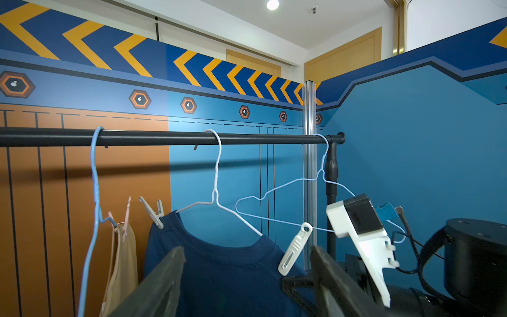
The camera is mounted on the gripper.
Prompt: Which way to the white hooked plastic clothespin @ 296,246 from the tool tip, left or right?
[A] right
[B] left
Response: A

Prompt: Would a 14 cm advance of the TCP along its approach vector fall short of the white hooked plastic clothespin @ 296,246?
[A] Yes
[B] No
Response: B

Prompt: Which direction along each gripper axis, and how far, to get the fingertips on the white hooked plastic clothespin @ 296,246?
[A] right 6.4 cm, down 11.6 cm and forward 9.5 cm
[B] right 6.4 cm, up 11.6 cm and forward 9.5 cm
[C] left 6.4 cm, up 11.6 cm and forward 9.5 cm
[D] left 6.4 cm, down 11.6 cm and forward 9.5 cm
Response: A

